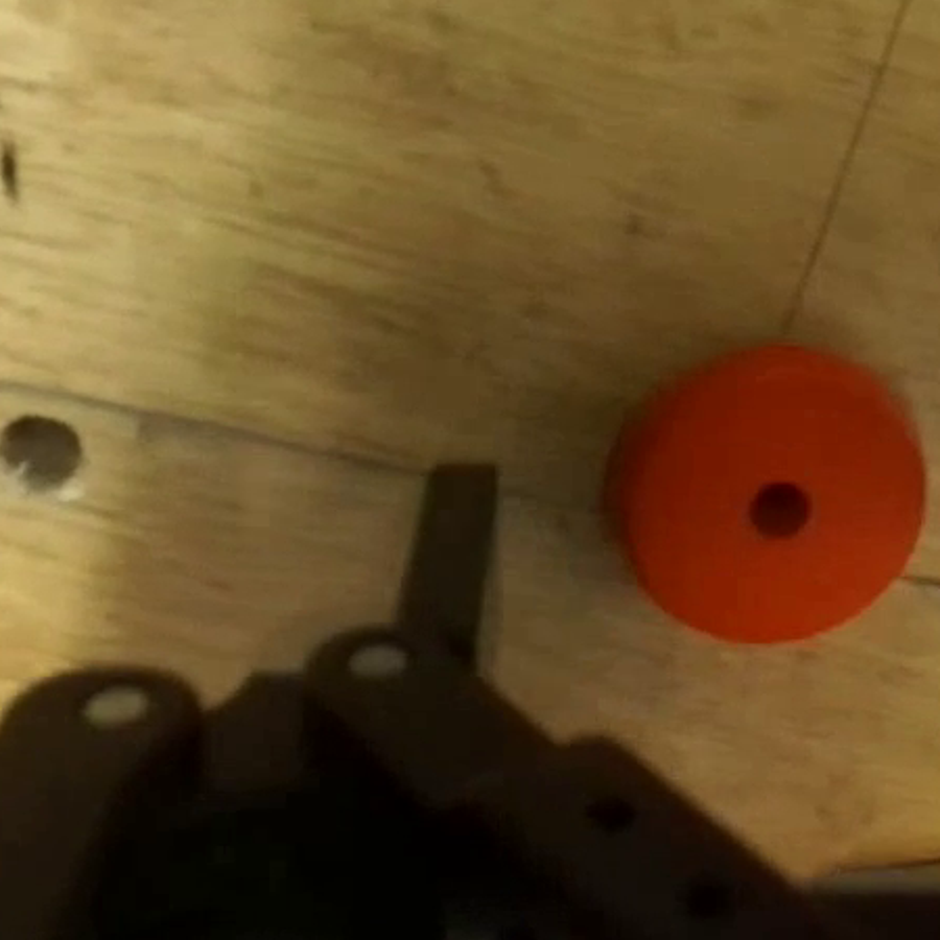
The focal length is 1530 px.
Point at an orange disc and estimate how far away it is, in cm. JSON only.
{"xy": [769, 454], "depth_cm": 15.5}
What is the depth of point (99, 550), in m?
0.175
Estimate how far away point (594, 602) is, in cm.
18.4
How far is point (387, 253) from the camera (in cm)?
16.6
